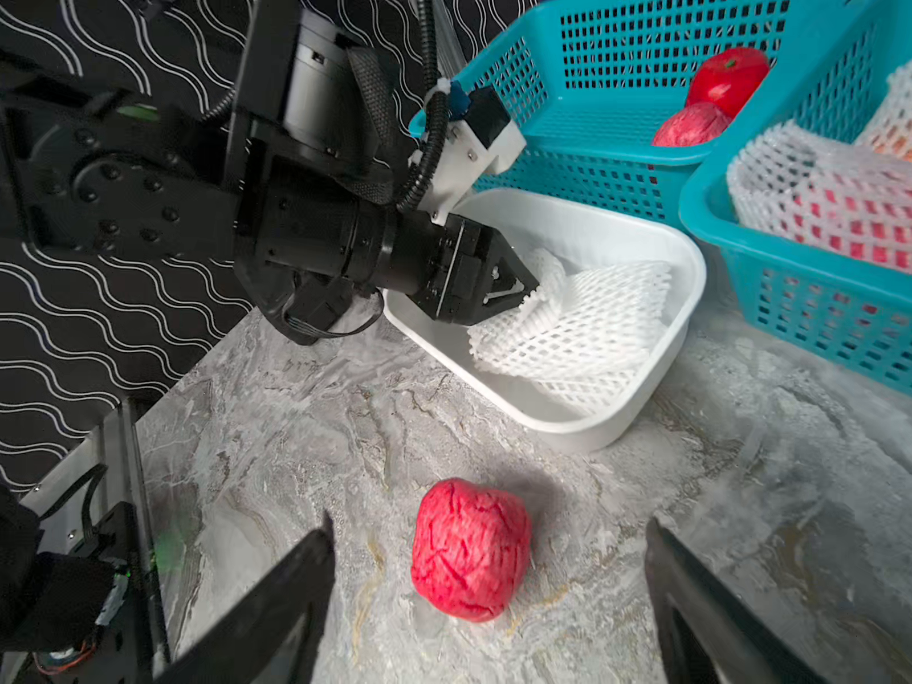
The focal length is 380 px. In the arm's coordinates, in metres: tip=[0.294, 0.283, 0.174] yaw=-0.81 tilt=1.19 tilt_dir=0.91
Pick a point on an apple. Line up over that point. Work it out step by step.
Apple: at (469, 550)
Going straight down, the gripper lands at: (595, 625)
Offset right in the picture ≈ -0.052 m
Offset up in the picture ≈ 0.026 m
Picture right, in the arm's axes = (cos(yaw), sin(yaw)) = (cos(-0.81), sin(-0.81)) = (0.689, -0.724)
Picture up, in the arm's axes = (-sin(yaw), cos(yaw)) = (0.724, 0.689)
Move = offset right × picture right + offset up × picture up = -0.052 × (0.689, -0.724) + 0.026 × (0.724, 0.689) = (-0.017, 0.056) m
New position = tip + move = (0.294, 0.283) + (-0.017, 0.056) = (0.277, 0.339) m
Distance to move = √((-0.017)² + 0.056²) = 0.059 m
Lined up before moving (within 0.02 m)? 0.059 ≥ 0.02, so no
